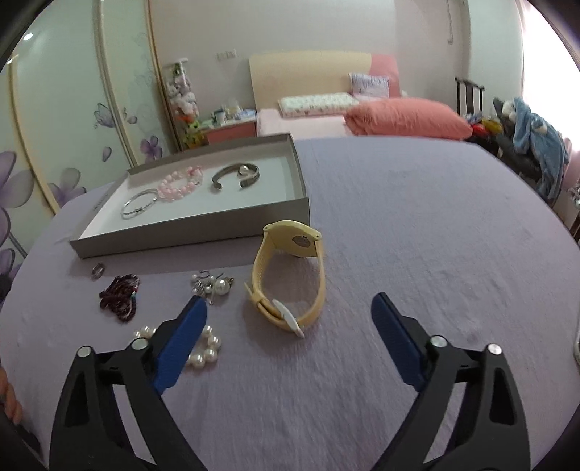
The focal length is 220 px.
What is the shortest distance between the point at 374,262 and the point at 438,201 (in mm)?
136

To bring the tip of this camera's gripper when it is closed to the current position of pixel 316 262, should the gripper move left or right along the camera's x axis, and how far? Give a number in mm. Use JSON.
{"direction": "right", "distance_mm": 21}

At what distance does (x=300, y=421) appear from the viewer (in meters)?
0.093

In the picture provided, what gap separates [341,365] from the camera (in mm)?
118

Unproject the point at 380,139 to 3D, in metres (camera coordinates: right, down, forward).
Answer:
(0.174, -0.185, 0.377)

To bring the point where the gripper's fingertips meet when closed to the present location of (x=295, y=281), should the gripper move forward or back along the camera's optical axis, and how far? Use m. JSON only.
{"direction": "forward", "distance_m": 0.040}

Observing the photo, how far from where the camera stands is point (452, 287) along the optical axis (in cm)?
14.2

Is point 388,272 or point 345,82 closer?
point 388,272

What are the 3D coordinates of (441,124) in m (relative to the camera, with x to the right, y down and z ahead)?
(0.829, -0.605, 0.901)

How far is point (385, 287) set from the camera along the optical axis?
6.08 inches

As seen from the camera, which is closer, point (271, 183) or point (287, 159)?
point (271, 183)

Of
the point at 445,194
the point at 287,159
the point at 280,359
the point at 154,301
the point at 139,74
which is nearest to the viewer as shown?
the point at 280,359

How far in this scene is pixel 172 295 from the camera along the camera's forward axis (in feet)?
0.546

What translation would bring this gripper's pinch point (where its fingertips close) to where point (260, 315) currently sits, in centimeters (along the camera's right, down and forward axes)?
(-2.1, 2.0, 2.1)

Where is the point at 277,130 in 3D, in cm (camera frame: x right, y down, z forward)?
(-8.3, -69.5, 137.8)

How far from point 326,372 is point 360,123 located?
4.536ft

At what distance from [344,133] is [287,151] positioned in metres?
1.089

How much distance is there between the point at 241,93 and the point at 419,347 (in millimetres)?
2272

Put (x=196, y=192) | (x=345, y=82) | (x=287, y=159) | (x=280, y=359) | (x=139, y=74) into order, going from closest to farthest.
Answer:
(x=280, y=359)
(x=196, y=192)
(x=287, y=159)
(x=139, y=74)
(x=345, y=82)

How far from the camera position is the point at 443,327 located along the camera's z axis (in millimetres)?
121

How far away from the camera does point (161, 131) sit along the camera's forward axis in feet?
5.434

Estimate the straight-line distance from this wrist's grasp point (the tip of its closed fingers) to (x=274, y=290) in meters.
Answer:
0.038

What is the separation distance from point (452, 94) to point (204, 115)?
114.54 inches

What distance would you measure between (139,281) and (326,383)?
0.613 feet

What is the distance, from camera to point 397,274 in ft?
0.528

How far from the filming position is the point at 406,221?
20.4cm

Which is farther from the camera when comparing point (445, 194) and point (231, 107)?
point (231, 107)
